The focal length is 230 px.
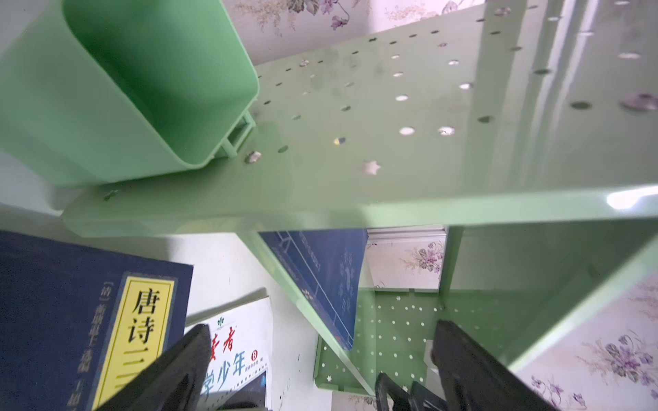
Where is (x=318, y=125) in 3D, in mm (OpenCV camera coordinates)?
(-3, -39, 124)

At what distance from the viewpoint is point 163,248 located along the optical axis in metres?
0.194

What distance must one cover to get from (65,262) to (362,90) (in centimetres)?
18.7

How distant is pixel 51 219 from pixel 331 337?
20.2 cm

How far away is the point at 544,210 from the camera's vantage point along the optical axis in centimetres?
6.9

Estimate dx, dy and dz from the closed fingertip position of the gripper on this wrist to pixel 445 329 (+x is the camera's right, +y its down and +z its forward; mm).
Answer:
(47, -5, -5)

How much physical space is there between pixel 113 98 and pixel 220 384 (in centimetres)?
26.0

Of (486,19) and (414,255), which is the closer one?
(486,19)

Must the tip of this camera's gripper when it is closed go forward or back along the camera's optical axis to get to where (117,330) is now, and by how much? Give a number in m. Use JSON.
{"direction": "forward", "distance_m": 0.044}

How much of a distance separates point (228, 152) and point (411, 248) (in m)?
0.755

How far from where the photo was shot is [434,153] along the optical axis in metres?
0.086

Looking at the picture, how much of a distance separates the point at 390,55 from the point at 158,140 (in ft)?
0.504

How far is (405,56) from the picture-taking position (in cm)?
15.4

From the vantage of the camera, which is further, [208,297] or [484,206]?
[208,297]

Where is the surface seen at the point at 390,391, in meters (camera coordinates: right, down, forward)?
(0.066, 0.176, 0.231)

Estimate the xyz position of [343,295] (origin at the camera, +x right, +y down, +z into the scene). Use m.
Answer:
(0.017, 0.079, 0.211)

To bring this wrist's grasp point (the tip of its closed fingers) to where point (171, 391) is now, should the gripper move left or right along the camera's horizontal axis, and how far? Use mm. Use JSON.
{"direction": "left", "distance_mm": 47}

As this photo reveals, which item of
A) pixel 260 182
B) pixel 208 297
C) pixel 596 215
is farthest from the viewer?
pixel 208 297

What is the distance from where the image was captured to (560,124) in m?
0.078

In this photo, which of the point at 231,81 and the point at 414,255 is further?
the point at 414,255

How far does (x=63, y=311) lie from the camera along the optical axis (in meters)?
0.120

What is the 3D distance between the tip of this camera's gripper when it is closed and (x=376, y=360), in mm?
468

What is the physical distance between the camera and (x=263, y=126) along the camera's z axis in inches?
5.60

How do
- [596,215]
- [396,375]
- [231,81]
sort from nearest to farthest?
[596,215] < [231,81] < [396,375]

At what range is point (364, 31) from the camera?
0.327 meters

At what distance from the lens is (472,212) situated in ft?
0.245

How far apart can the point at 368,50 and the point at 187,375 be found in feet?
0.706
